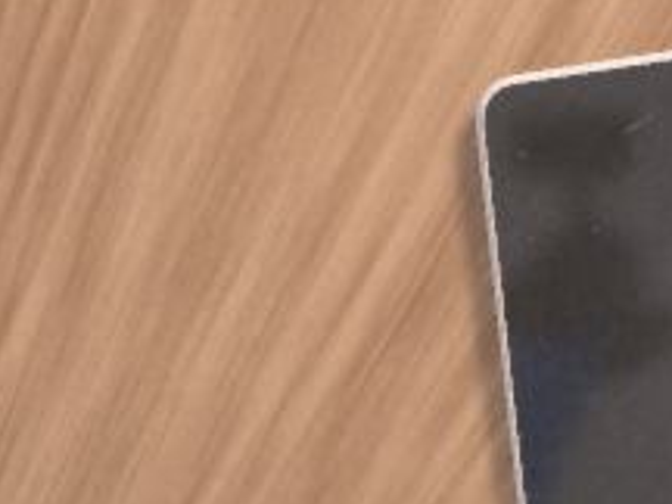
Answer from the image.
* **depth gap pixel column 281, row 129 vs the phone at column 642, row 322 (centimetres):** 3.0
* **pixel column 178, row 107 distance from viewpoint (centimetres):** 21.1
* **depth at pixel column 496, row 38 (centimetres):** 18.4
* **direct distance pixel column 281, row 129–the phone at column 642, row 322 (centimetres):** 10.5
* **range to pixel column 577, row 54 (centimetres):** 17.9
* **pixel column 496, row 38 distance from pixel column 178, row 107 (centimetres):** 8.5
